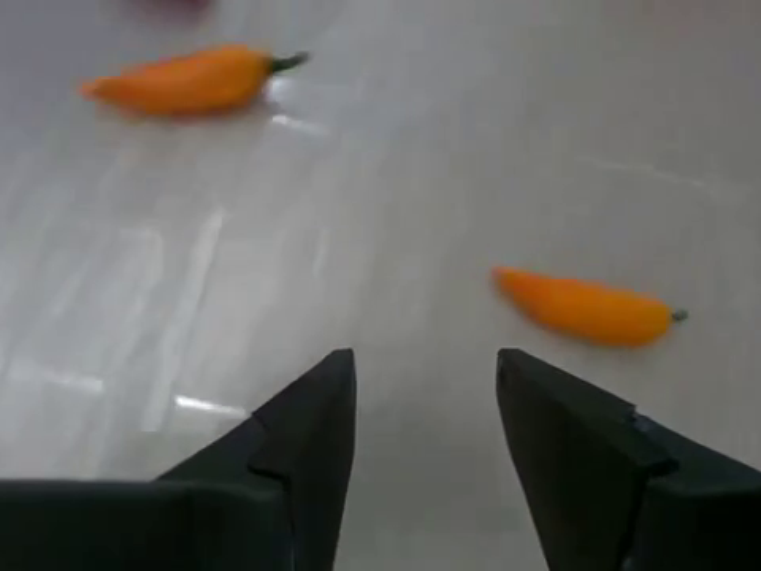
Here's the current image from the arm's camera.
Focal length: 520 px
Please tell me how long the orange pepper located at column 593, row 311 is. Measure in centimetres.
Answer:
5.4
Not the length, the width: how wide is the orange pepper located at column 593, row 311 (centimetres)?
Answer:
1.8
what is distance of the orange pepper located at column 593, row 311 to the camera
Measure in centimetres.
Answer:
16.0
